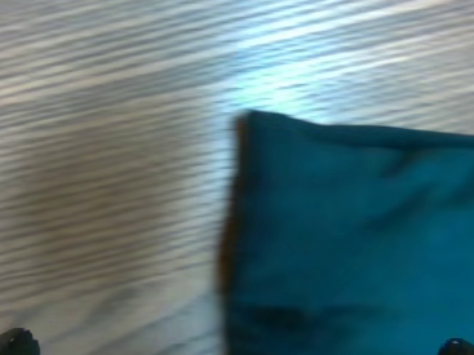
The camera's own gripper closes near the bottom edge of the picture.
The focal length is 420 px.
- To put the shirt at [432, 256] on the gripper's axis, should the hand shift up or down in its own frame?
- Down.
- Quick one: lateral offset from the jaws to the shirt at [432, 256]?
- 9.0 centimetres right.
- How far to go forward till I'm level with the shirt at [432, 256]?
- 9.4 centimetres.
